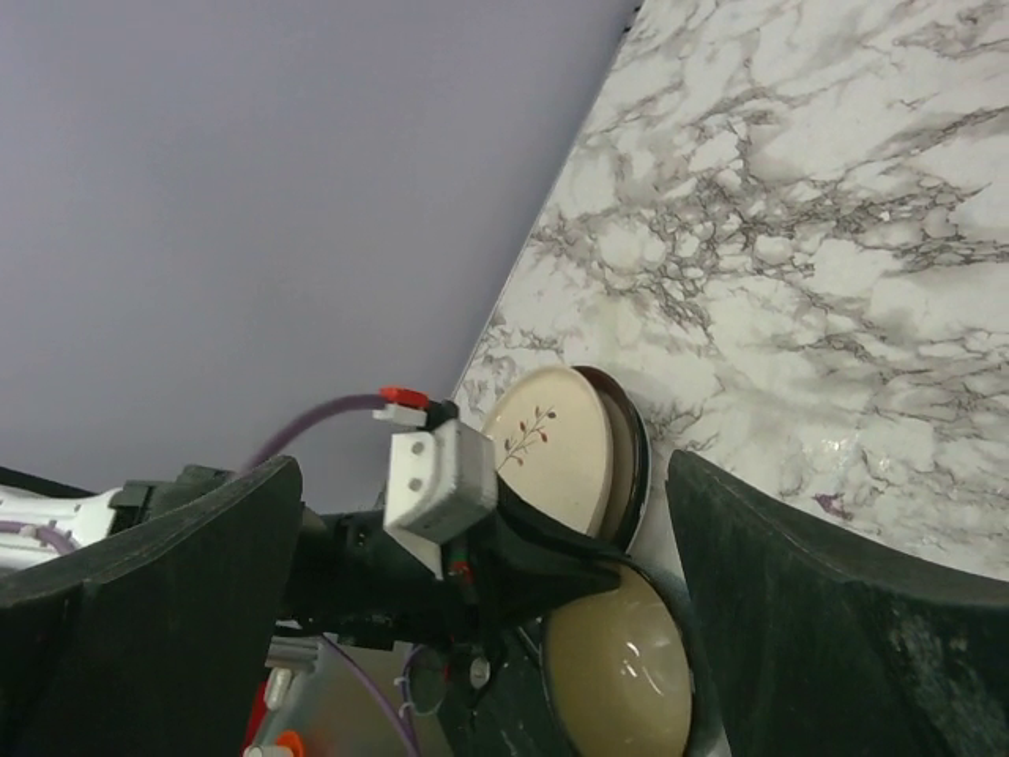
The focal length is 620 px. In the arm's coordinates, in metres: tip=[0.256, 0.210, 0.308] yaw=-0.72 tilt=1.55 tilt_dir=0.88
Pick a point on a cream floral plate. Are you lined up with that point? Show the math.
Cream floral plate: at (547, 426)
Spot straight below the gripper: (969, 652)
Gap right in the image ≈ -0.224 m
Gap up in the image ≈ 0.224 m
Image right, in the arm's axes = (cos(yaw), sin(yaw)) = (cos(-0.72), sin(-0.72)) = (0.752, -0.659)
Image up, in the arm's axes = (-sin(yaw), cos(yaw)) = (0.659, 0.752)
Move = gap right × image right + gap up × image up = -0.224 × (0.752, -0.659) + 0.224 × (0.659, 0.752) = (-0.021, 0.316) m
Goal = tip + move = (0.256, 0.210) + (-0.021, 0.316) = (0.235, 0.526) m
Distance to move = √((-0.021)² + 0.316²) = 0.317 m
Lined up (within 0.02 m)? 0.317 ≥ 0.02, so no
